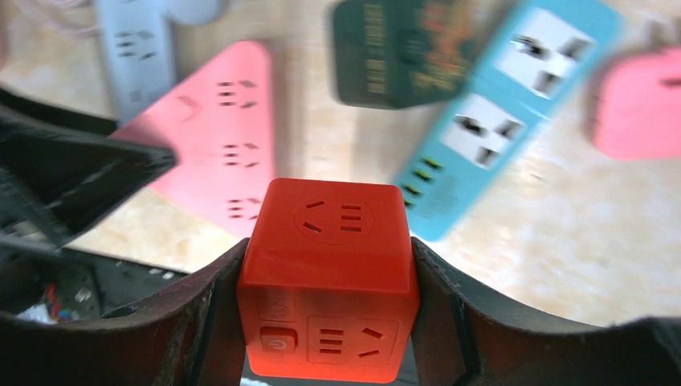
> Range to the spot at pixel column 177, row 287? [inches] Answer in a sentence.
In camera coordinates, the spot at pixel column 177, row 287 has a depth of 3.6 in.
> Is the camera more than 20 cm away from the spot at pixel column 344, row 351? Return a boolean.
False
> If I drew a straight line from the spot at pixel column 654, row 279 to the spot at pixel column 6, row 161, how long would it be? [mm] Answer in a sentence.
distance from the spot at pixel column 654, row 279 to the spot at pixel column 6, row 161 is roughly 395 mm
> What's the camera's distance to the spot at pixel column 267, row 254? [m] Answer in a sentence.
From the viewpoint of this photo, the spot at pixel column 267, row 254 is 0.114 m away.
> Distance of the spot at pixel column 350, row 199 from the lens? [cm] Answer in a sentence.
The spot at pixel column 350, row 199 appears at a camera distance of 14.1 cm.
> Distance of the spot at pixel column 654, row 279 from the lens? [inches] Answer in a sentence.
From the viewpoint of this photo, the spot at pixel column 654, row 279 is 9.3 in away.
